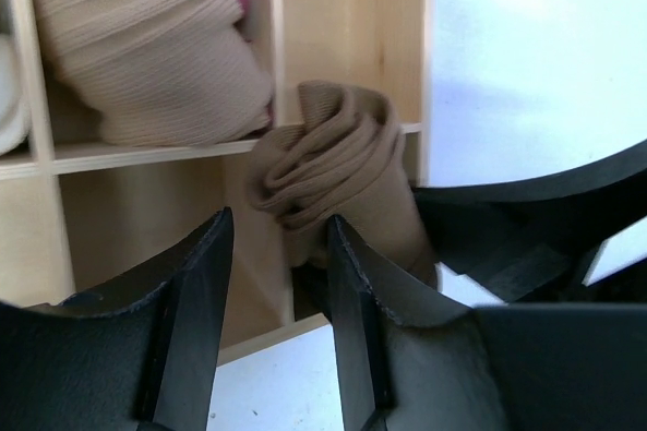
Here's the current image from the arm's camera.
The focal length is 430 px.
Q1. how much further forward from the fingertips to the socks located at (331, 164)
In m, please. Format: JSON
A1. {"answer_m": 0.007}

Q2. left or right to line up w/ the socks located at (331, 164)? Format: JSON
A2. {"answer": "right"}

